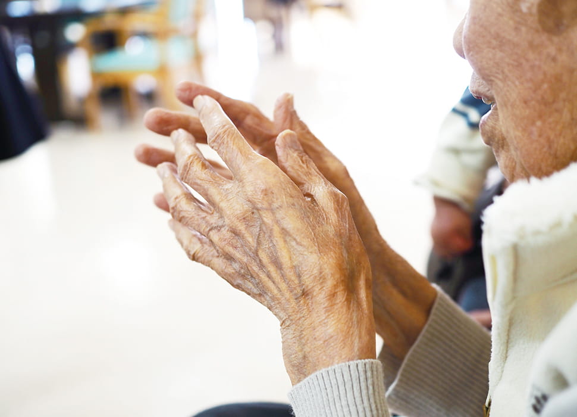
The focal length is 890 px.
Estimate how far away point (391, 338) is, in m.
1.069
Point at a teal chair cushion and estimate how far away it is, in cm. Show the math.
Position in the image: (144, 56)
Opposite edges: (92, 65), (193, 48)
Apparent size = sqrt((193 - 92)^2 + (65 - 48)^2) = 102 px
True size: about 43.0 cm
Depth = focal length * true size / apparent size = 890 * 43.0 / 102 = 375.2 cm
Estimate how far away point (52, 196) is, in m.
2.830
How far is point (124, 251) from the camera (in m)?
2.347
